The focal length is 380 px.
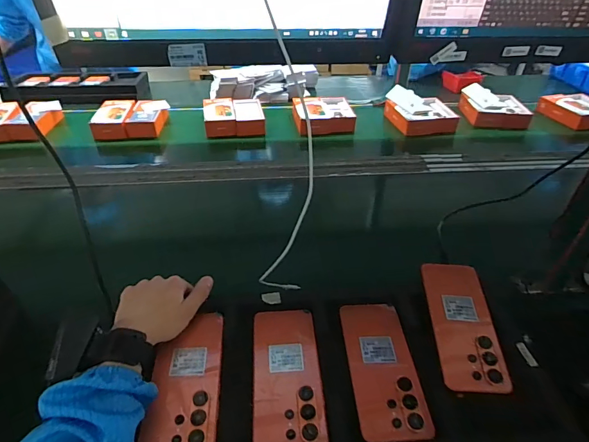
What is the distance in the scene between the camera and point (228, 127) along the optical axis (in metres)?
1.222

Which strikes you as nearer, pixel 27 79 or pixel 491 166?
pixel 491 166

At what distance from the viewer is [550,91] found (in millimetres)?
1609

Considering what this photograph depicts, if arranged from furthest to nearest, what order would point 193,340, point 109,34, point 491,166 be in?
point 491,166 → point 193,340 → point 109,34

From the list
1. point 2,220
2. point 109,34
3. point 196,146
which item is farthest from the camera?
point 2,220

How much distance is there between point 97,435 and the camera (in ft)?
1.050

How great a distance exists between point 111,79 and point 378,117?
3.539 ft

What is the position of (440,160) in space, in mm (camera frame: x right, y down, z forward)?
(415, -171, 1075)

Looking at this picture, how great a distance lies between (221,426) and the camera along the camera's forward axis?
1.273 feet

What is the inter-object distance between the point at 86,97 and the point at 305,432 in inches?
56.46

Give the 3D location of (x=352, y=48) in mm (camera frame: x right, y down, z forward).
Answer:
(67, -199, 435)

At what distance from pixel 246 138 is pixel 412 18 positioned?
88.0 cm

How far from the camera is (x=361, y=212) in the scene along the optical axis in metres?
1.743

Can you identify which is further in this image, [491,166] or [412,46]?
[491,166]

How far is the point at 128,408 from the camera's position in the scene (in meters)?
0.358

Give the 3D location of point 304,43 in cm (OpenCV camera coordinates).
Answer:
(1.2, -20.0, 42.4)

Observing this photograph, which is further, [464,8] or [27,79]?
[27,79]

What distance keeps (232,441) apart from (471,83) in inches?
57.73

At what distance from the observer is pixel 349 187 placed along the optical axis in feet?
5.650

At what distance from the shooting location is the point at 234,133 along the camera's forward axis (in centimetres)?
122.7

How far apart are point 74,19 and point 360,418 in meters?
0.503

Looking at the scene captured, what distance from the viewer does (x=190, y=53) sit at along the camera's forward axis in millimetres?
416

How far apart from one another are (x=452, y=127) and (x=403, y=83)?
0.892 feet
